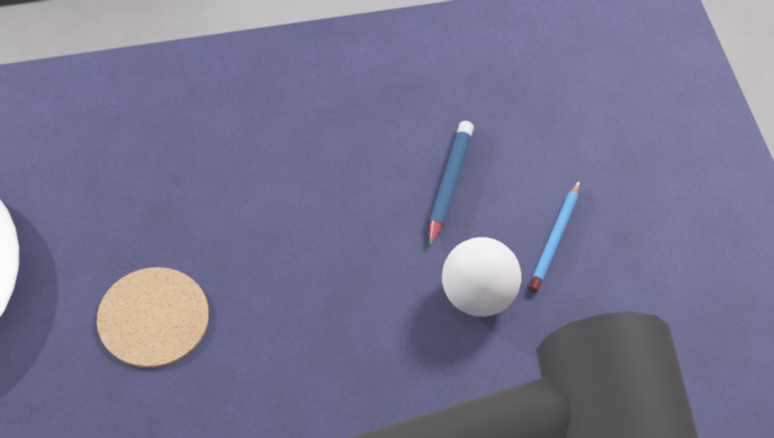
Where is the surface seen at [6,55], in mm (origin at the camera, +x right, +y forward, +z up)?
(-735, 2392, 317)

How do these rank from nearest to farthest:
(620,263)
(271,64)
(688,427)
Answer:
(688,427) → (620,263) → (271,64)

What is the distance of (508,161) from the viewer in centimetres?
115.2

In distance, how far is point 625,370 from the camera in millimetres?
702

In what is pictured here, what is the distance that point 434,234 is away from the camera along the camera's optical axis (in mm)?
1097

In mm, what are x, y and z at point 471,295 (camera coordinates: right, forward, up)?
(69, 1019, -63)

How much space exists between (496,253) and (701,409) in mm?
213

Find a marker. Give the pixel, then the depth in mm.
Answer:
(450, 179), 1123 mm

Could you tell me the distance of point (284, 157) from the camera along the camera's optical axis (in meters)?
1.147

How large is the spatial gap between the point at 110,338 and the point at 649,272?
0.470 metres

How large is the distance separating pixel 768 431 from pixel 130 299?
54.4 centimetres

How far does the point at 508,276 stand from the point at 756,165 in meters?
0.297

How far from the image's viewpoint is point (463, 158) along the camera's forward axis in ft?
3.741

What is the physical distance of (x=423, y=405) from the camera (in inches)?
40.16

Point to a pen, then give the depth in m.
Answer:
[553,240], 1.097 m

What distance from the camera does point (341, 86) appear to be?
1.193 metres

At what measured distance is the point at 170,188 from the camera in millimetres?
1126

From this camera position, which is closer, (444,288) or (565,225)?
(444,288)

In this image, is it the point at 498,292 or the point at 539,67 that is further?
the point at 539,67
